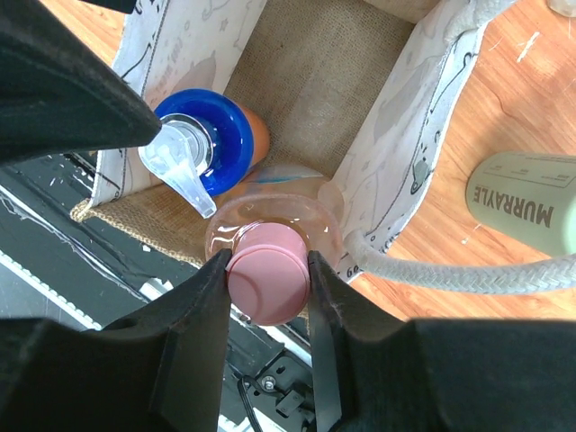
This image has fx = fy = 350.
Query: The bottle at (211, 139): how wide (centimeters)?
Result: Approximately 5.5 centimeters.
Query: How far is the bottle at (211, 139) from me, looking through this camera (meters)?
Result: It's roughly 0.157 meters from the lens.
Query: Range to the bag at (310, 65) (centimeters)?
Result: I'd estimate 29.0 centimeters.
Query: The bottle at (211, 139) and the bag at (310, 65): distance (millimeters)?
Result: I'd say 169 millimeters.
